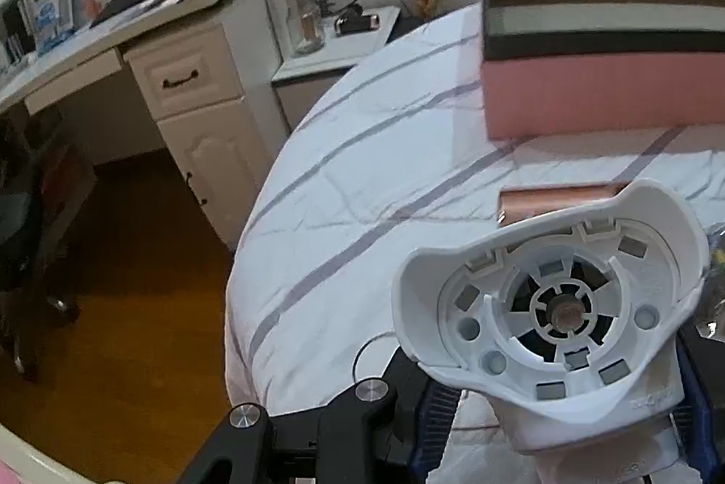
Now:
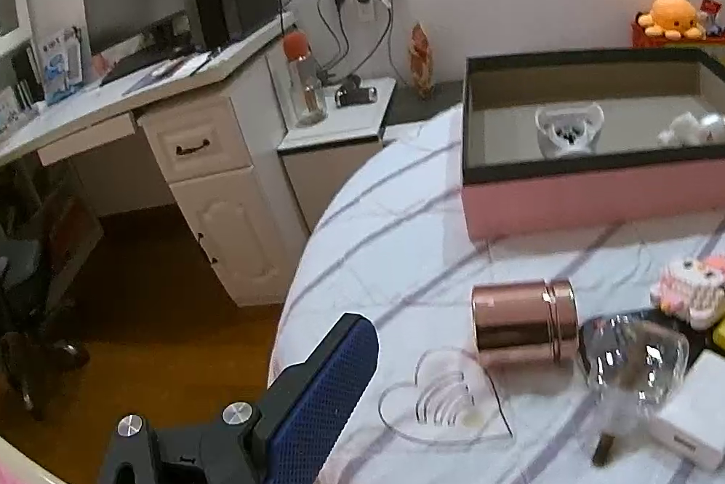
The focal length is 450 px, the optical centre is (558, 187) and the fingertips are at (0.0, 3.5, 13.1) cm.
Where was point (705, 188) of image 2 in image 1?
out of view
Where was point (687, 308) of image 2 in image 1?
out of view
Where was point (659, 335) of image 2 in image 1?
out of view
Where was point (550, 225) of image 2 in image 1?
[592, 125]
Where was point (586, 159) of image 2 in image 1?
[643, 35]
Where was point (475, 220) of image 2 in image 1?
[498, 111]
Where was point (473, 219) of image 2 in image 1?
[495, 109]
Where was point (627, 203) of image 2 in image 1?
[687, 102]
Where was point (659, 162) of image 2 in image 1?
out of view
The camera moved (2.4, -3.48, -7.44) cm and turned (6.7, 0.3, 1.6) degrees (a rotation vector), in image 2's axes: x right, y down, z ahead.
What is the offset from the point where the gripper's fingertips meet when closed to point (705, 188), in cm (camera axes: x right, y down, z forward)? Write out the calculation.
In image 1: out of view, so can't triangulate
Depth ≈ 33.2 cm
Right of the camera ≈ 11.2 cm
Down from the camera ≈ 0.1 cm
From the fingertips = (right, down, depth) - fingertips = (11.2, 0.1, 33.2) - (0.0, 3.5, 13.1) = (11.2, -3.4, 20.1) cm
Between the fingers? no
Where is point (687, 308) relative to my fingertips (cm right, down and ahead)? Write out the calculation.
In image 1: out of view, so can't triangulate
Depth ≈ 22.4 cm
Right of the camera ≈ 6.8 cm
Down from the camera ≈ 6.4 cm
From the fingertips = (right, down, depth) - fingertips = (6.8, 6.4, 22.4) - (0.0, 3.5, 13.1) = (6.8, 2.9, 9.3) cm
Between the fingers? no
